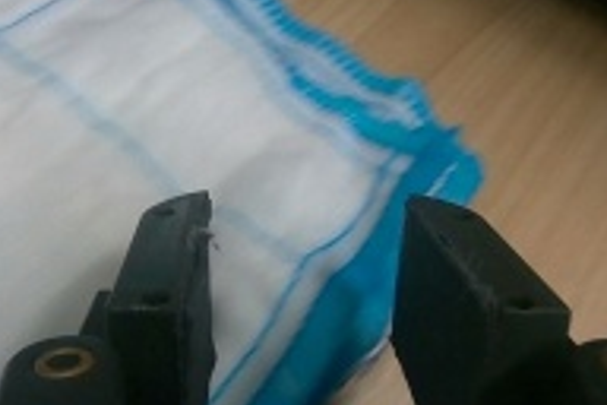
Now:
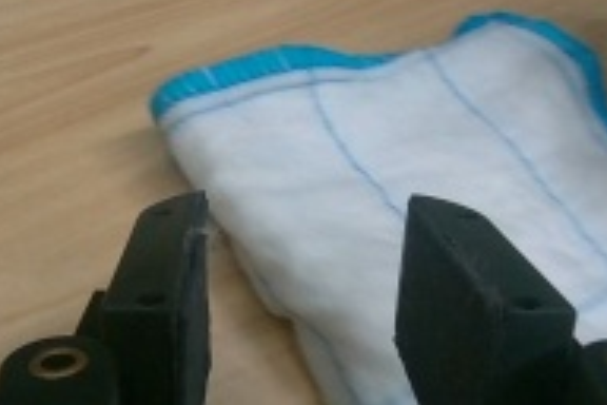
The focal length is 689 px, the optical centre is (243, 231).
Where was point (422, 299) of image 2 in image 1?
on the gripper
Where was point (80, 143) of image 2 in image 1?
out of view
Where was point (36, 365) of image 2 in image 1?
on the gripper
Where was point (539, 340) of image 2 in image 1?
on the gripper
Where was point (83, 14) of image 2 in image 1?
out of view
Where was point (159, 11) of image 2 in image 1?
out of view
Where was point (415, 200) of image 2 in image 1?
on the gripper
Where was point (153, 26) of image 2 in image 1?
out of view
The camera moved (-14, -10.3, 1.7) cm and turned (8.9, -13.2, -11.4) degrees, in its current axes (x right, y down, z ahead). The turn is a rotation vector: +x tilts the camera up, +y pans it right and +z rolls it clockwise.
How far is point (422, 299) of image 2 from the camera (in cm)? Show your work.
Same point in image 1: it moves with the camera, so can't triangulate
Depth by eye ≈ 9.3 cm
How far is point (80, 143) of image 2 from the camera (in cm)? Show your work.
Same point in image 1: out of view, so can't triangulate
Depth by eye ≈ 18.6 cm
